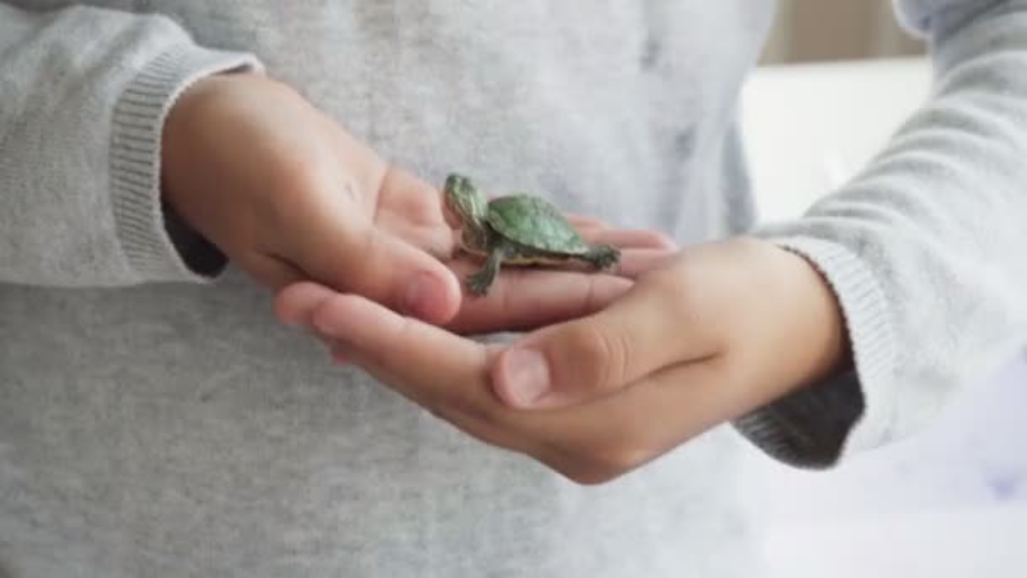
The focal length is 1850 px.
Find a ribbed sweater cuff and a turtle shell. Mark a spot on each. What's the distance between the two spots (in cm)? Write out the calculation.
Ribbed sweater cuff: at (146, 166), depth ≈ 49.1 cm
Turtle shell: at (534, 223), depth ≈ 52.1 cm
Gap across the image ≈ 10.5 cm
Depth gap = 52.1 - 49.1 = 3.0 cm
Straight-line distance = √(gap across the image² + depth gap²) = √(10.5² + 3.0²) = 10.9 cm
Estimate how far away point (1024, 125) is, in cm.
55.1
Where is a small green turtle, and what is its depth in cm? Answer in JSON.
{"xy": [516, 232], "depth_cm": 51.1}
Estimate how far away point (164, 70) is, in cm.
49.7
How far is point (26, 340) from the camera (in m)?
0.564
